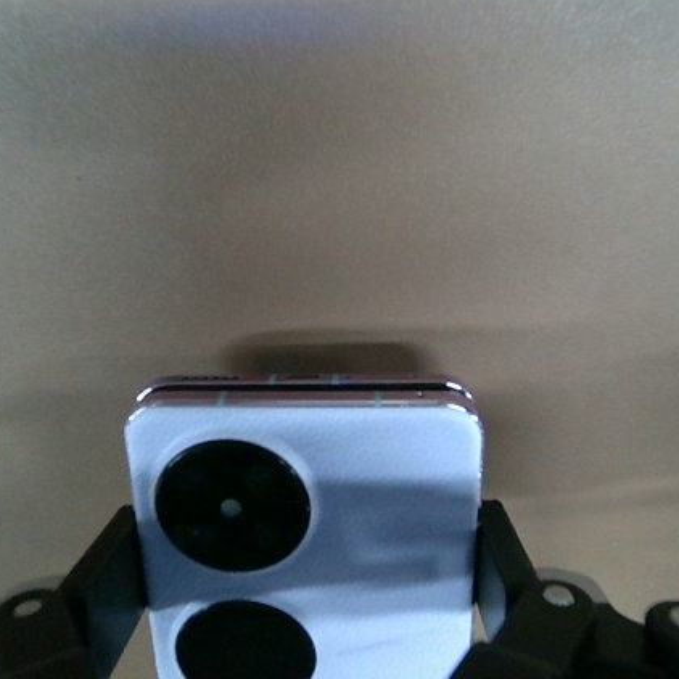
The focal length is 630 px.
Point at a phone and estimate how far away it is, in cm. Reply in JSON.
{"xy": [308, 510], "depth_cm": 13.1}
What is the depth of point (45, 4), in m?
0.13
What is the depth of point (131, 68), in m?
0.13
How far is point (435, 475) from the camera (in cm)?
13.0
